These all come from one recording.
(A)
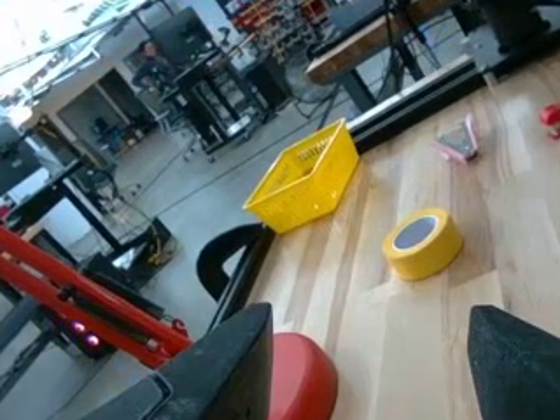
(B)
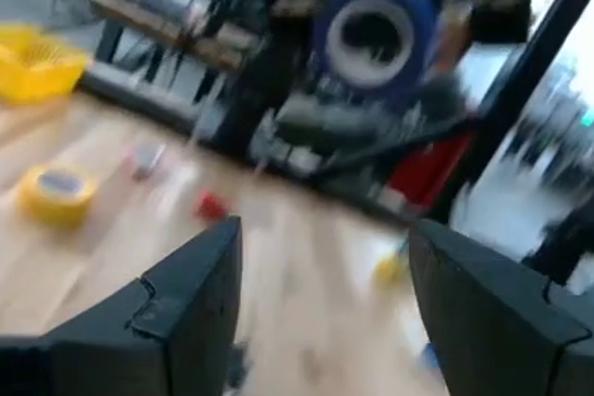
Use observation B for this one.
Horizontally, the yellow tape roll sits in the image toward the left.
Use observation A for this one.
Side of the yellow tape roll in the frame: right.
